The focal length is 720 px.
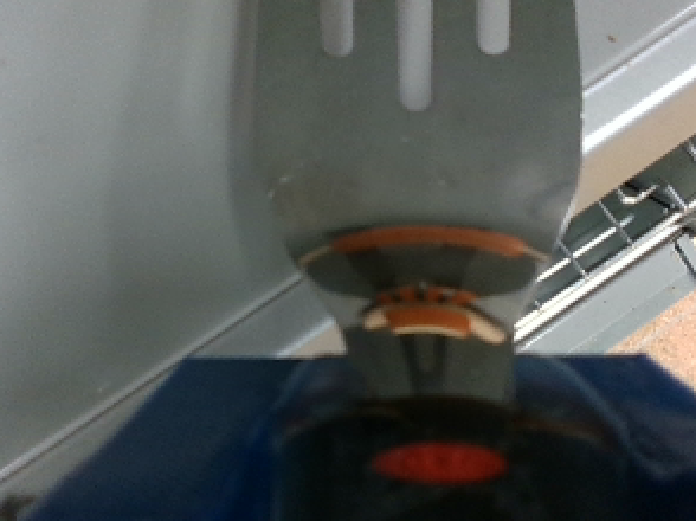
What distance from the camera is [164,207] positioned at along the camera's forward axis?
4.80 inches

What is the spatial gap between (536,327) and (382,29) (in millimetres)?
200

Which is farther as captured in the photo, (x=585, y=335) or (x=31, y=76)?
(x=585, y=335)

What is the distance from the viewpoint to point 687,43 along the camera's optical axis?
0.402ft

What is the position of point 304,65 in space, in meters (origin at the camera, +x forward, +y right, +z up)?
(0.105, -0.006, 0.028)

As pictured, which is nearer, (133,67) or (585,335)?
(133,67)

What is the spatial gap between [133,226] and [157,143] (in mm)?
15

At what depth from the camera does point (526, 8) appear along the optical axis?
0.104 meters

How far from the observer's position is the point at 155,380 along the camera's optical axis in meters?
0.119

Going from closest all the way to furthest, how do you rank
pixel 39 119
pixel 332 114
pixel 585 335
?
pixel 332 114, pixel 39 119, pixel 585 335

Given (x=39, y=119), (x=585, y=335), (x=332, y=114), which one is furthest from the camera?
(x=585, y=335)

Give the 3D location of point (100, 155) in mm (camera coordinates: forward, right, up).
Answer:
(124, -42, 18)

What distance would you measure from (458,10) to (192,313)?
63 millimetres

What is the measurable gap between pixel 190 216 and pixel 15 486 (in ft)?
0.169

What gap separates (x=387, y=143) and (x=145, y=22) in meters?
0.053

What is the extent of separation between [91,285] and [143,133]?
27mm

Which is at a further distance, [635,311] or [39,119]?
[635,311]

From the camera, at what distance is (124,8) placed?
0.126 meters

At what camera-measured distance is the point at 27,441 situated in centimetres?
11.9

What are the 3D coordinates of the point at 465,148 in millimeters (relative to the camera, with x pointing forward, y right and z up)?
(101, 16, 16)

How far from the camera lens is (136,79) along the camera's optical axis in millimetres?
125

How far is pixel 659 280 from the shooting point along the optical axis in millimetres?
291

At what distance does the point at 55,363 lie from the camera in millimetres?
120
